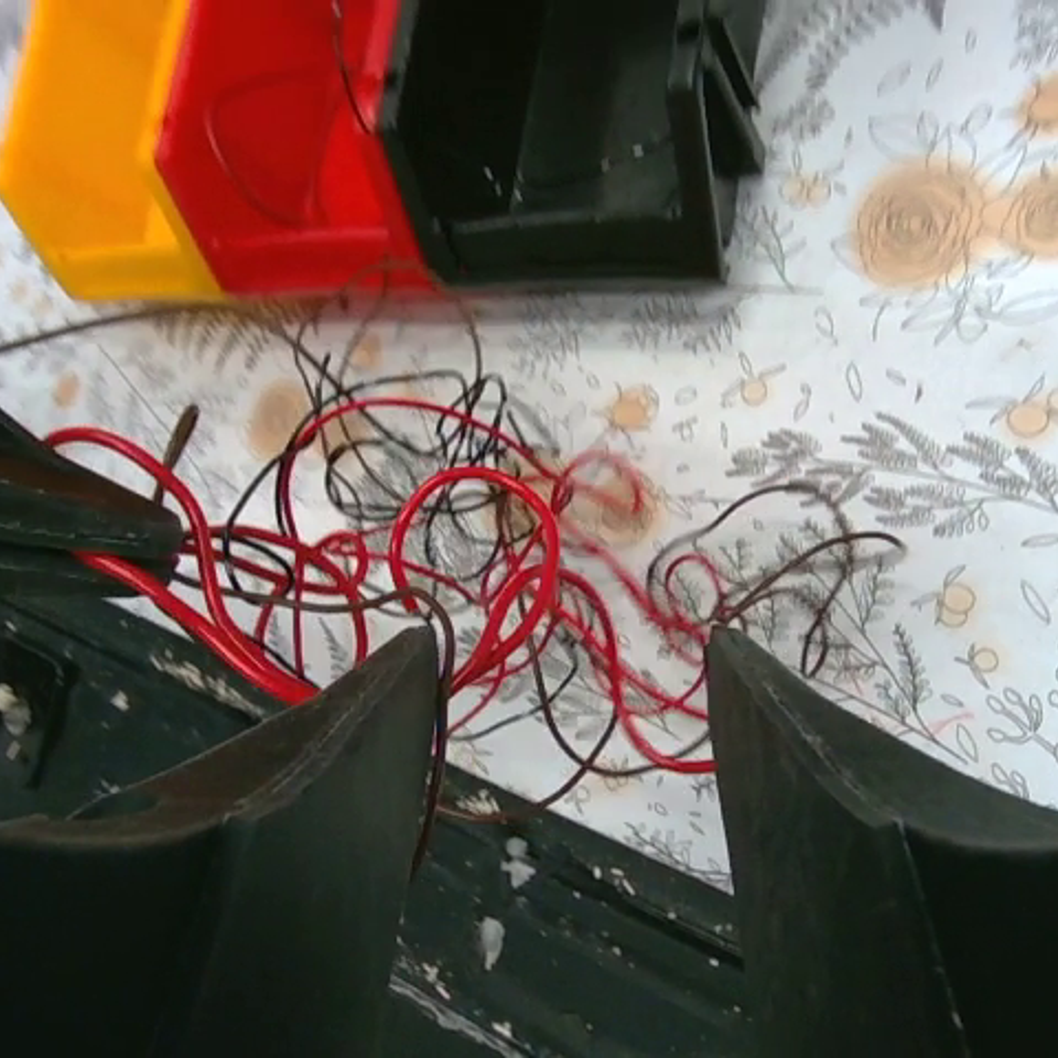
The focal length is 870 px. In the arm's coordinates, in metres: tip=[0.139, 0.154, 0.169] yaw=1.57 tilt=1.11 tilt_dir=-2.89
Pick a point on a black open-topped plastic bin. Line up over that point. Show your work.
Black open-topped plastic bin: pixel (569, 137)
Where the gripper would land: (792, 673)
Gap right in the picture ≈ -0.081 m
Gap up in the picture ≈ 0.220 m
Picture right, in the arm's axes = (cos(yaw), sin(yaw)) = (cos(1.57), sin(1.57)) = (0.001, 1.000)
Picture up, in the arm's axes = (-sin(yaw), cos(yaw)) = (-1.000, 0.001)
Move = gap right · picture right + gap up · picture up = -0.081 · (0.001, 1.000) + 0.220 · (-1.000, 0.001) = (-0.220, -0.081) m
New position = tip + move = (0.139, 0.154) + (-0.220, -0.081) = (-0.081, 0.073) m
Length of the move = √((-0.220)² + (-0.081)²) = 0.234 m
Lined up already (within 0.02 m)? 0.234 ≥ 0.02, so no
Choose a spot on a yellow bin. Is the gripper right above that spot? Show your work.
Yellow bin: pixel (80, 188)
Where the gripper would land: (792, 673)
Gap right in the picture ≈ -0.345 m
Gap up in the picture ≈ 0.251 m
Picture right, in the arm's axes = (cos(yaw), sin(yaw)) = (cos(1.57), sin(1.57)) = (0.001, 1.000)
Picture up, in the arm's axes = (-sin(yaw), cos(yaw)) = (-1.000, 0.001)
Move = gap right · picture right + gap up · picture up = -0.345 · (0.001, 1.000) + 0.251 · (-1.000, 0.001) = (-0.251, -0.345) m
New position = tip + move = (0.139, 0.154) + (-0.251, -0.345) = (-0.112, -0.191) m
Length of the move = √((-0.251)² + (-0.345)²) = 0.427 m
Lined up (within 0.02 m)? 0.427 ≥ 0.02, so no
